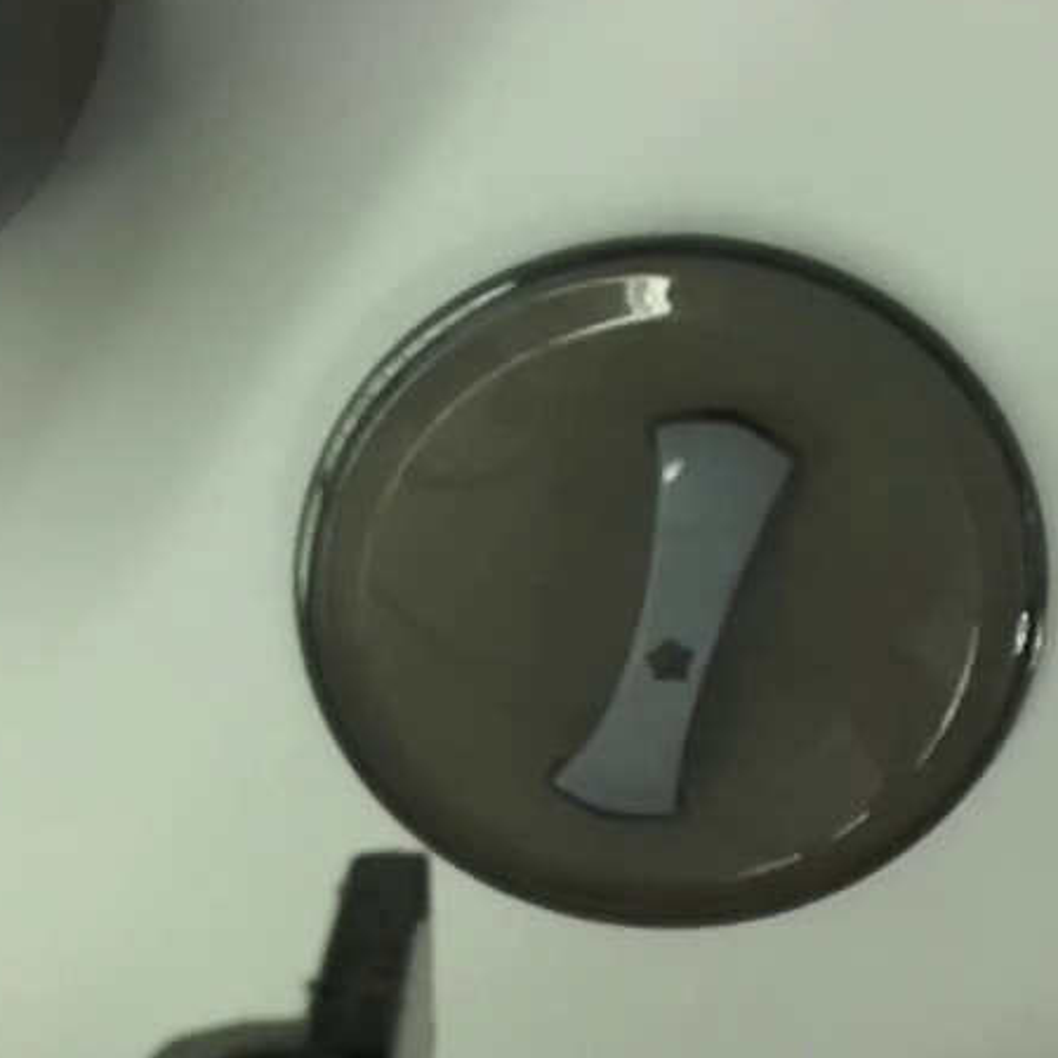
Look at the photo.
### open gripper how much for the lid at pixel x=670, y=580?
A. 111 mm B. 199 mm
A

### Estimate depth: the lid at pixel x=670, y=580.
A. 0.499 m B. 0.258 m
B

